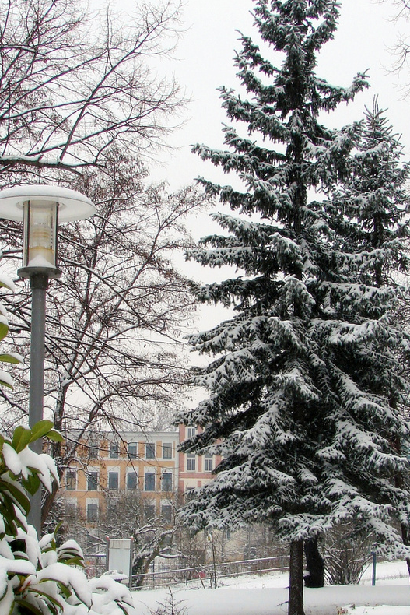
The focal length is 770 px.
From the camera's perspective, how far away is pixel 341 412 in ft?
45.3

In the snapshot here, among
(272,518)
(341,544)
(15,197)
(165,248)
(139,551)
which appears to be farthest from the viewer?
(139,551)

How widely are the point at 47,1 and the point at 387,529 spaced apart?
9.55 metres

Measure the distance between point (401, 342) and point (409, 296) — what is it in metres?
1.51

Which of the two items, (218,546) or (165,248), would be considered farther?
(218,546)

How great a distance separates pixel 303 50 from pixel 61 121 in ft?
20.0

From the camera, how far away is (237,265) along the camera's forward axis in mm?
14700

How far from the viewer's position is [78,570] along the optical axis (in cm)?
174

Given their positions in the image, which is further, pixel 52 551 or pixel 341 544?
pixel 341 544

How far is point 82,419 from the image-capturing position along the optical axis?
16.1 meters

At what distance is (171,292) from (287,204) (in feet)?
10.2

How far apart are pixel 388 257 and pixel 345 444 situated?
13.2 ft

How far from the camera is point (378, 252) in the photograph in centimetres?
1502

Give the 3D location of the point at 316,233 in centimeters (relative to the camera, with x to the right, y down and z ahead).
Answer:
(210, -140, 1443)

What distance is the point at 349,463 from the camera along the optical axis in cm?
1359

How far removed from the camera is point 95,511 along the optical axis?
1663 inches

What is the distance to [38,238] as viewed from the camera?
5.56m

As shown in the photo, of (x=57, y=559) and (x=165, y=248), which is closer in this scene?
(x=57, y=559)

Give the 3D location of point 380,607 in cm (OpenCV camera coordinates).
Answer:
(182, 310, 793)

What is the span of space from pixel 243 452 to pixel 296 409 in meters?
1.60

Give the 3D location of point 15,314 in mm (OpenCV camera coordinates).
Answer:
(-2745, 106, 11192)

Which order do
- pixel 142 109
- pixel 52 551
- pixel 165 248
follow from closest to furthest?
pixel 52 551 → pixel 142 109 → pixel 165 248

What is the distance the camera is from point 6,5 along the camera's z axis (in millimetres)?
10854
